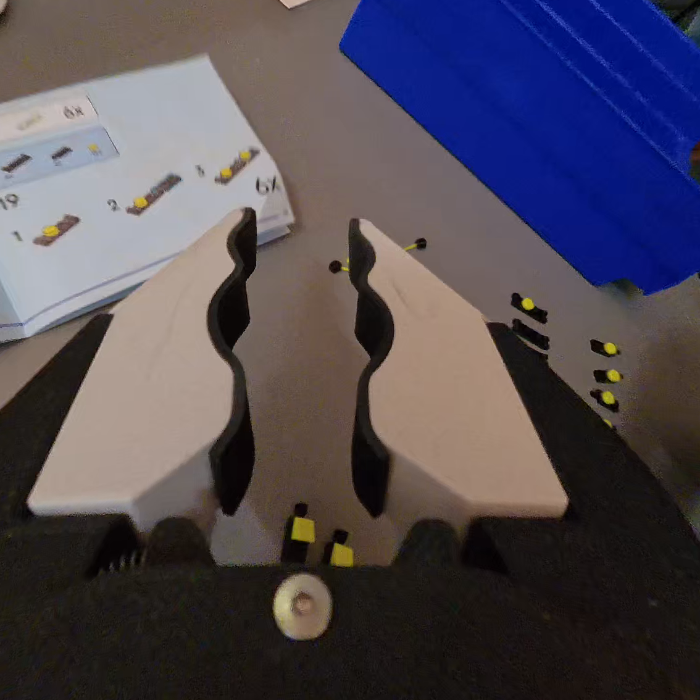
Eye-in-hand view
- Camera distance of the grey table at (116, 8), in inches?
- The grey table at (116, 8) sits about 9.7 in away.
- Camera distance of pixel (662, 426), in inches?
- Pixel (662, 426) sits about 14.6 in away.
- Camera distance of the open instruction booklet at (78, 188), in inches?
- The open instruction booklet at (78, 188) sits about 8.1 in away.
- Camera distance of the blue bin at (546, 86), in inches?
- The blue bin at (546, 86) sits about 11.2 in away.
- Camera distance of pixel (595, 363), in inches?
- Pixel (595, 363) sits about 14.1 in away.
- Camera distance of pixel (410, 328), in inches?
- Pixel (410, 328) sits about 3.7 in away.
